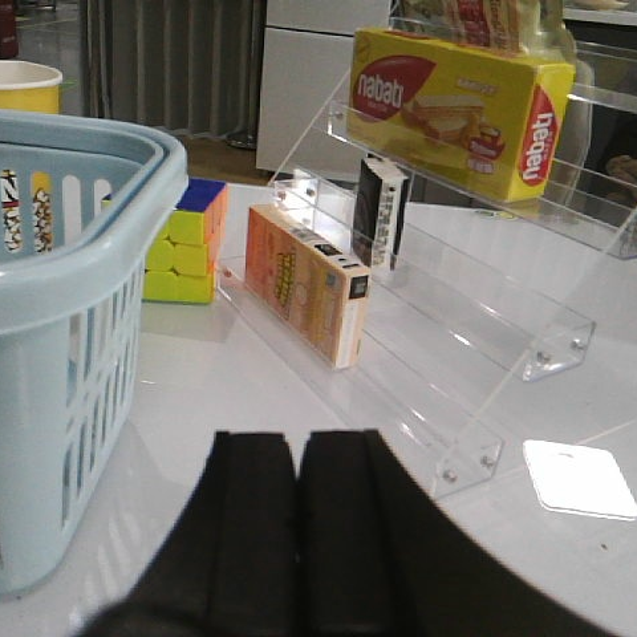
Quick check: width of the nabati box seen at x=455, y=106?
Approximately 3.5 in.
Would you say the cube or the nabati box seen at x=455, y=106 is farther from the camera?
the cube
I'd like to know the distance between the orange box seen at x=303, y=278 and the nabati box seen at x=455, y=106.
That's roughly 6.6 in.
